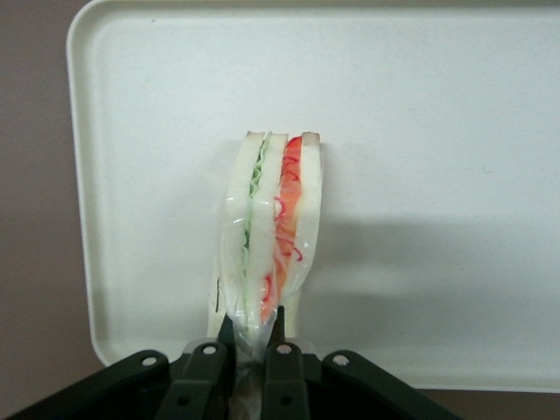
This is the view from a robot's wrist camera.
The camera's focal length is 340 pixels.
[request] I want to know how far the point at (311, 242) is from the camera. Give it in cm. Answer in a sentence.
[reply] By my estimate, the point at (311, 242) is 15.8 centimetres from the camera.
[request] Is there a sandwich in this image? (yes/no)
[reply] Yes.
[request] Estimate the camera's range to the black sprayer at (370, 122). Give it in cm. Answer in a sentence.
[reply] I don't see a black sprayer.
[request] Quick one: depth of the tray at (437, 131)? Give it in cm. Answer in a sentence.
[reply] Measured from the camera, the tray at (437, 131) is 22.8 centimetres away.
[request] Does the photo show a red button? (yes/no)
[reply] No.
